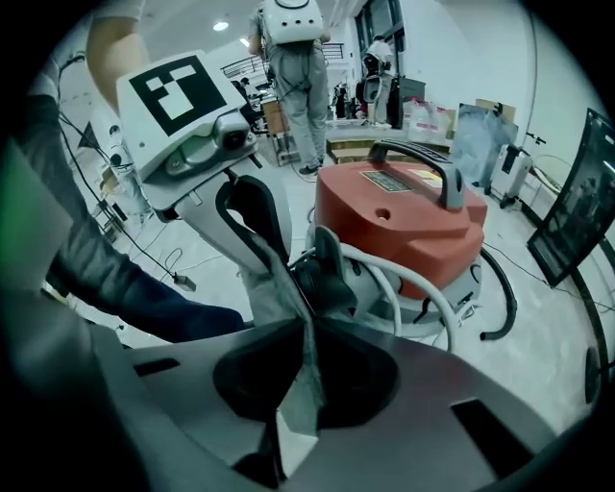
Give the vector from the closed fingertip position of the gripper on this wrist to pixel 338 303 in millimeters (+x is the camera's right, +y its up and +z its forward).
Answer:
(31, 5, 14)

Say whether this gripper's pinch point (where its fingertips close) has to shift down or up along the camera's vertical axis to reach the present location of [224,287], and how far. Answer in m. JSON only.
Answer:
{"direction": "down", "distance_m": 0.140}

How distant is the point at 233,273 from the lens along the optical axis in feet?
2.205

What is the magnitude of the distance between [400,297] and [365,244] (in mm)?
73

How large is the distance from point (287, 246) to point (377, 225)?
0.086 meters

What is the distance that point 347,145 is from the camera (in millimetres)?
1512

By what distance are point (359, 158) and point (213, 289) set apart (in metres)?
1.685

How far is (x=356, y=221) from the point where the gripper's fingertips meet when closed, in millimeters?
87

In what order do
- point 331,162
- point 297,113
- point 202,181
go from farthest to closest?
point 331,162
point 297,113
point 202,181

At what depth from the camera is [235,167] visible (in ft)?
0.355

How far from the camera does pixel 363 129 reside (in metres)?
1.615

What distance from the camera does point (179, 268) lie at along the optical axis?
0.747 metres

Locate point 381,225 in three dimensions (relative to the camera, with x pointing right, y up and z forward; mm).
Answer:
(52, 17, 101)

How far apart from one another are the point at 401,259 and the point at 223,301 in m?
0.710

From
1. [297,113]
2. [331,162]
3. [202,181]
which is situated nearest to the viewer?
[202,181]

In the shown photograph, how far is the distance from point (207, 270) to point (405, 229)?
2.959ft

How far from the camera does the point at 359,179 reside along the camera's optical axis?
15.3 cm

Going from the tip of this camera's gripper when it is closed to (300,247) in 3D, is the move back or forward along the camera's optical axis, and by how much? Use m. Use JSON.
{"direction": "forward", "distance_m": 0.618}

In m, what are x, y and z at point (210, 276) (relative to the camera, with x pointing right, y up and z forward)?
(-0.533, -0.152, 0.678)

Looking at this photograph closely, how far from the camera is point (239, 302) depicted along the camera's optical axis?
0.573 m

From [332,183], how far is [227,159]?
0.345 feet

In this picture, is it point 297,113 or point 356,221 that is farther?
point 297,113

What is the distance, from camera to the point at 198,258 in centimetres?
77.6

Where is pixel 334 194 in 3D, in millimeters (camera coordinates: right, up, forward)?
(23, 51, 134)

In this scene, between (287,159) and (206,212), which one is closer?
(206,212)

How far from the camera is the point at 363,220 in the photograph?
10.8 cm
